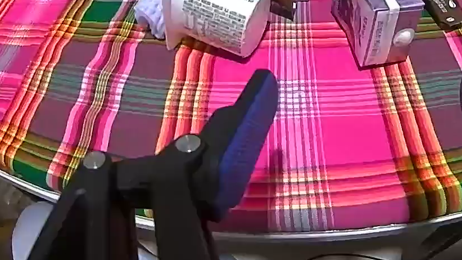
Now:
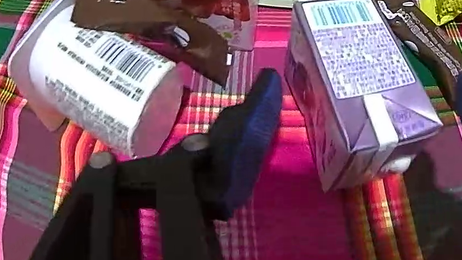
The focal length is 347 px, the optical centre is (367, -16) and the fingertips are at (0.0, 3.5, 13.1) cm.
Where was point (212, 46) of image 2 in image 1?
out of view
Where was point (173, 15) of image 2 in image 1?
out of view
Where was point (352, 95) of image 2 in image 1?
out of view
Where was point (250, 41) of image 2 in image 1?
out of view
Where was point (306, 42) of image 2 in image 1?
out of view
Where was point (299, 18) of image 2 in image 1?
out of view
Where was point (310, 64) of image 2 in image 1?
out of view
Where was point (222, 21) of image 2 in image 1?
out of view
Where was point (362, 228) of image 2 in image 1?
[385, 90]
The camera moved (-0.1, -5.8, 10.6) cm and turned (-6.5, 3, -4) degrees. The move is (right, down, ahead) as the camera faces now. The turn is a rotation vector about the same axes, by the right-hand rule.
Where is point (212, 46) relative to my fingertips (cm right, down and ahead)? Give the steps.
Same point in image 1: out of view, so can't triangulate
Depth by eye ≈ 15.1 cm
Right of the camera ≈ -7.3 cm
Down from the camera ≈ 3.0 cm
Offset = (right, down, depth) − fingertips = (-7.3, 3.0, 15.1) − (0.0, 3.5, 13.1) = (-7.3, -0.5, 2.0) cm
Would the fingertips close on that exact spot? no
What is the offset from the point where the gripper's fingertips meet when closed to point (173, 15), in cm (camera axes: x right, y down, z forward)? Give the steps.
Same point in image 1: out of view, so can't triangulate
Depth by eye ≈ 13.8 cm
Right of the camera ≈ -8.7 cm
Down from the camera ≈ 1.4 cm
Offset = (right, down, depth) − fingertips = (-8.7, 1.4, 13.8) − (0.0, 3.5, 13.1) = (-8.7, -2.1, 0.7) cm
Would the fingertips close on that exact spot? no
